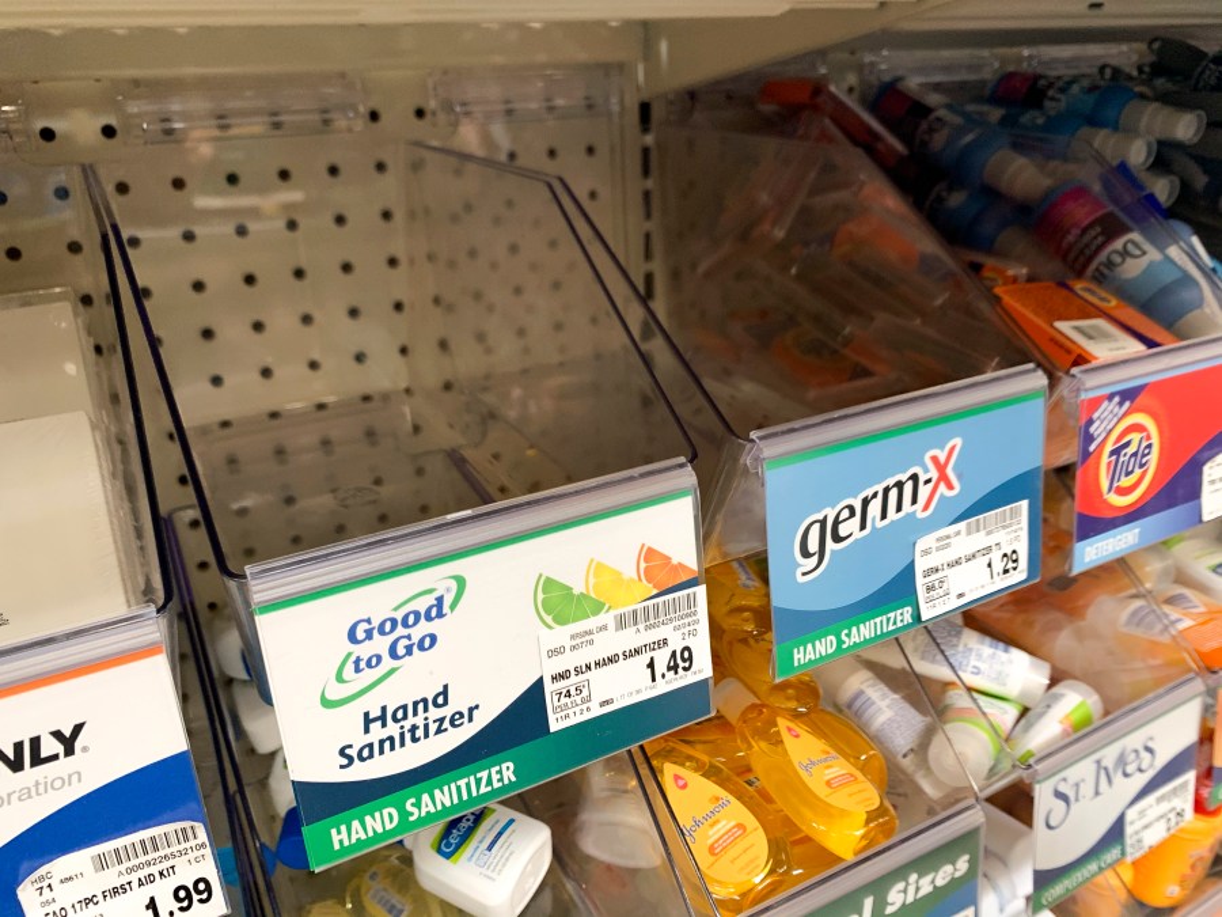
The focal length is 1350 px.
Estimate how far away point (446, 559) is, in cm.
35.0
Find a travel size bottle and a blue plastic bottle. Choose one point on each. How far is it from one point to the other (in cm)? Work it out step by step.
Travel size bottle: pixel (807, 775), depth ≈ 43.0 cm
Blue plastic bottle: pixel (1097, 103), depth ≈ 55.7 cm
Gap in the image plane ≈ 28.3 cm
Depth gap = 55.7 - 43.0 = 12.7 cm
Straight-line distance = sqrt(gap in the image plane^2 + depth gap^2) = sqrt(28.3^2 + 12.7^2) = 31.0 cm
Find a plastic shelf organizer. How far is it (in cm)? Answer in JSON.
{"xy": [414, 459], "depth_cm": 53.0}
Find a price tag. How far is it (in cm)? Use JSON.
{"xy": [625, 656], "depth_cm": 38.0}
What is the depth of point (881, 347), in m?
0.510
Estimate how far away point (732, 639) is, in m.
0.466
